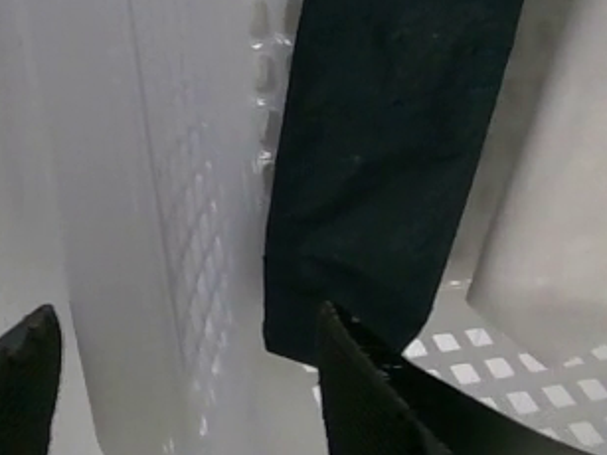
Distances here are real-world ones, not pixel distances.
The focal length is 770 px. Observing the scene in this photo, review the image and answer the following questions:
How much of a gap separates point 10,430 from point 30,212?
0.429 ft

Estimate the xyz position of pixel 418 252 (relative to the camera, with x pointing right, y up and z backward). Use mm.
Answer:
(33, -7, -234)

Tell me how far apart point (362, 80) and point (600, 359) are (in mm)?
143

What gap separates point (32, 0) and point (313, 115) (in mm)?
85

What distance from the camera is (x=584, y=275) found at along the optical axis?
0.768ft

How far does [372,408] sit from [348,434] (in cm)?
1.8

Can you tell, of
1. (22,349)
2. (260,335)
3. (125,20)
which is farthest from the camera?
(260,335)

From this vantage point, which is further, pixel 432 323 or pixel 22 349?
pixel 432 323

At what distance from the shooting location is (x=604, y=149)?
0.219 metres

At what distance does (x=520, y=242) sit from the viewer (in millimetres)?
230

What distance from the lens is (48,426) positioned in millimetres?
132

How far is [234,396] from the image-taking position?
0.256 m

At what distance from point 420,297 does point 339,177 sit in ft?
0.151

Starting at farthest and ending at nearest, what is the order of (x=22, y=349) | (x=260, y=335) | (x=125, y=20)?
(x=260, y=335) > (x=125, y=20) > (x=22, y=349)

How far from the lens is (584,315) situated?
0.785ft

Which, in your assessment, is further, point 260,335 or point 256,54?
point 260,335

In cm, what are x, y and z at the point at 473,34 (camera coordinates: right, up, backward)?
(4.6, 5.3, -21.9)

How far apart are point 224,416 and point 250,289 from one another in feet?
0.150

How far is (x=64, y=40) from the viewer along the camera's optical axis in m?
0.211

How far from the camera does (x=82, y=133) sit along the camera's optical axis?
220 mm

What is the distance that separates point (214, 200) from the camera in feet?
0.769

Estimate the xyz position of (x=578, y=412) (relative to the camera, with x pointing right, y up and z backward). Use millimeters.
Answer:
(96, -66, -289)

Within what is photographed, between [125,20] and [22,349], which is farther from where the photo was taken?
[125,20]
